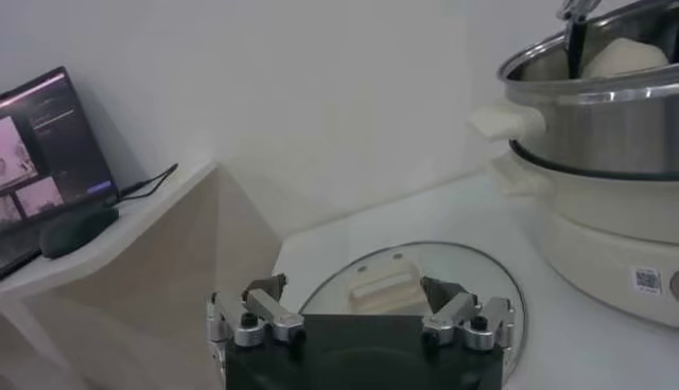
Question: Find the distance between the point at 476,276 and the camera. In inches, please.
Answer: roughly 16.7 inches

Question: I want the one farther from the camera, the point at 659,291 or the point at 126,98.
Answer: the point at 126,98

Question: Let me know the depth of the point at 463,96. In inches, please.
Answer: roughly 23.7 inches

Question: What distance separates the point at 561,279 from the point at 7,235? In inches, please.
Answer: roughly 38.2 inches

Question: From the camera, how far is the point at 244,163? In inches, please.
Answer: roughly 27.1 inches

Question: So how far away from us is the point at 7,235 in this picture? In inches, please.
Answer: roughly 27.6 inches

